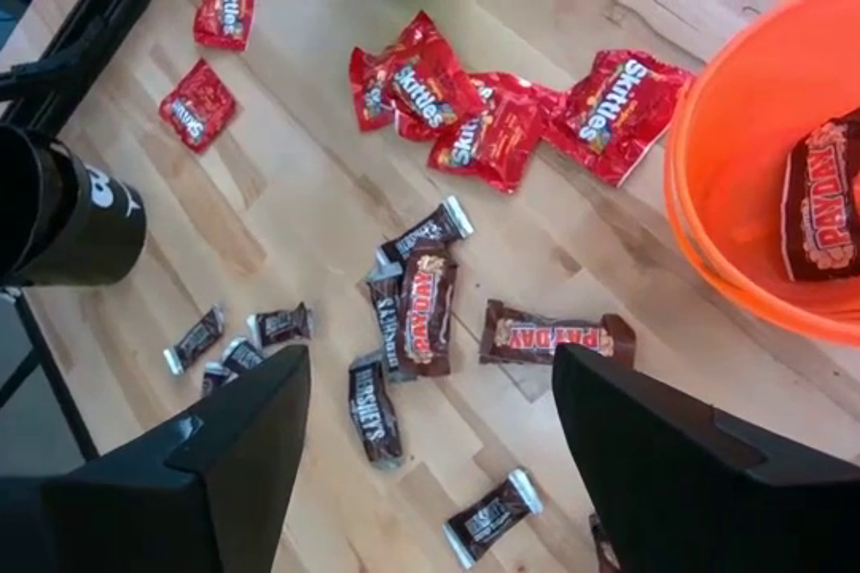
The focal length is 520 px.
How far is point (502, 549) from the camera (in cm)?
34.2
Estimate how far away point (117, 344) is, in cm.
51.7
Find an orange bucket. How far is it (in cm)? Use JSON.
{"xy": [781, 190], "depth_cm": 29.5}
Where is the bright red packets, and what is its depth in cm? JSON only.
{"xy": [625, 109], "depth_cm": 32.8}
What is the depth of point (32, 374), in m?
1.900
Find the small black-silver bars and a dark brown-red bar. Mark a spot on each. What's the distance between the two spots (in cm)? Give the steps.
Small black-silver bars: at (373, 408), depth ~ 37.5 cm
Dark brown-red bar: at (824, 188), depth ~ 26.6 cm
Offset in the image plane ~ 27.8 cm
Depth offset = 37.5 - 26.6 = 10.9 cm
Distance = sqrt(offset in the image plane**2 + depth offset**2) = sqrt(27.8**2 + 10.9**2) = 29.9 cm
